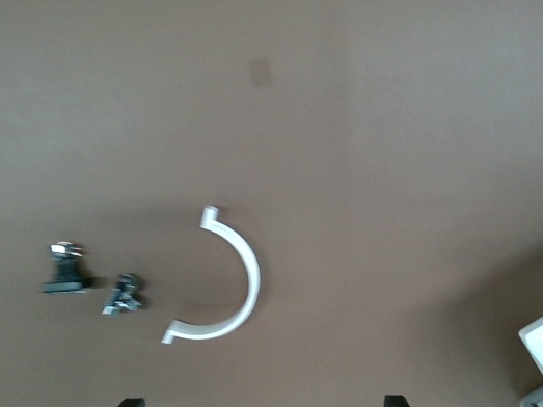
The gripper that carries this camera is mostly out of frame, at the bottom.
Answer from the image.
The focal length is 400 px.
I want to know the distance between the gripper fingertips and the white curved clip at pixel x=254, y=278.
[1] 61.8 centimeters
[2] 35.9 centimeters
2
